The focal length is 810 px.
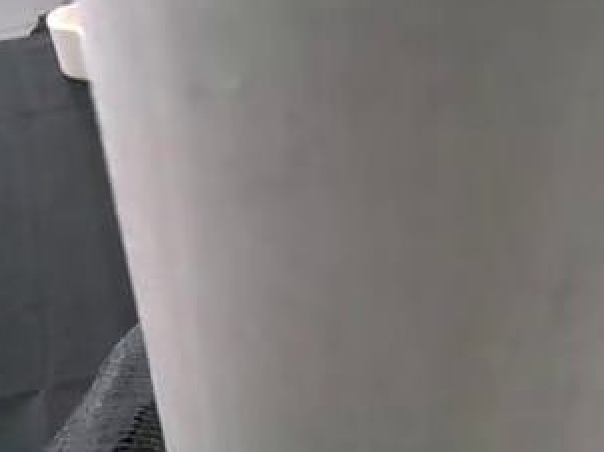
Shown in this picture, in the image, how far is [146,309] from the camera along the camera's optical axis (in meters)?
0.054

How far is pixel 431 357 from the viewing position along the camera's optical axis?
0.049 meters

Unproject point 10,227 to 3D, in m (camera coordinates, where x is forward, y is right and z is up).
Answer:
(0.399, -0.143, -0.001)

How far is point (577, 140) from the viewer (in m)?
0.042

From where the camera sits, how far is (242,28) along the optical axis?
0.041 m

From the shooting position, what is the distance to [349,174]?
1.70 inches

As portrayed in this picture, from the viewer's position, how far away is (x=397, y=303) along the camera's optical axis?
0.155ft

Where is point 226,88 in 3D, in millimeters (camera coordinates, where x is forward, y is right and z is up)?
(43, -4, 7)

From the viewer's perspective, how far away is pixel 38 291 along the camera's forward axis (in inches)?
13.94

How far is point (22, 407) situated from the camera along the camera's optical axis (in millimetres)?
296

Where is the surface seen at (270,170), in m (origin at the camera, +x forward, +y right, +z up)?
(0.044, -0.002, 0.003)

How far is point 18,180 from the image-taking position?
1.444 ft
